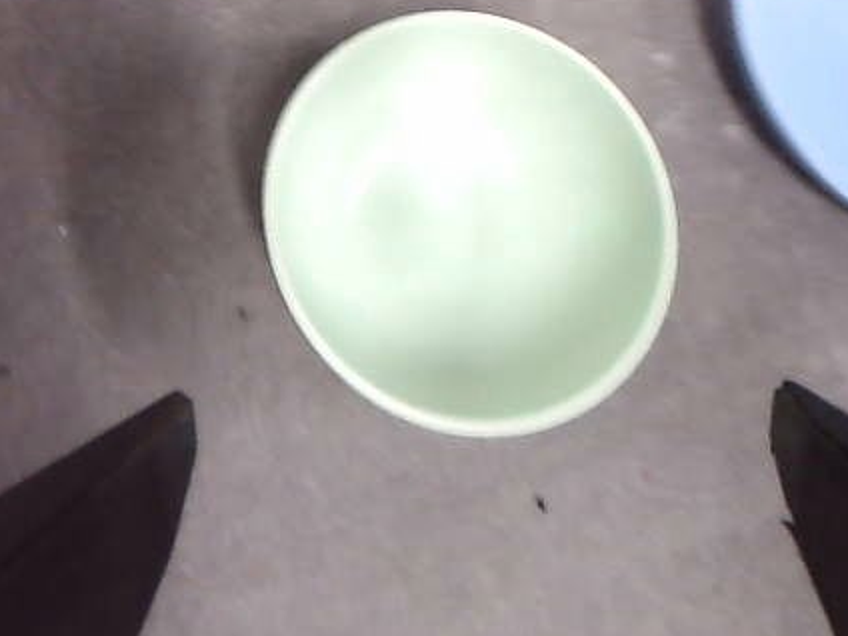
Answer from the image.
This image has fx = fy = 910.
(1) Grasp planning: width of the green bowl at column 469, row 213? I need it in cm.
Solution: 14.0cm
